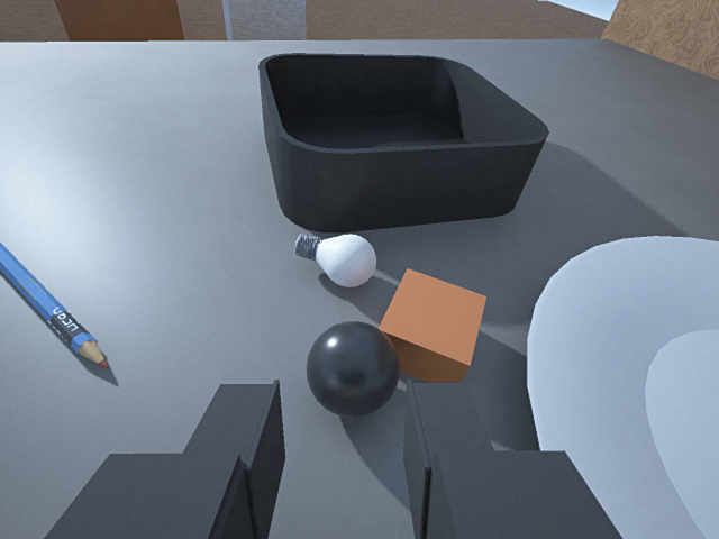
- dist the tray at column 392, row 117 to the block at column 433, row 327: 24.1cm.
- depth reading for the ball at column 353, row 368: 12.2cm.
- depth reading for the block at column 433, row 327: 15.0cm.
- sensor-to-tray at column 392, row 117 distance: 33.3cm.
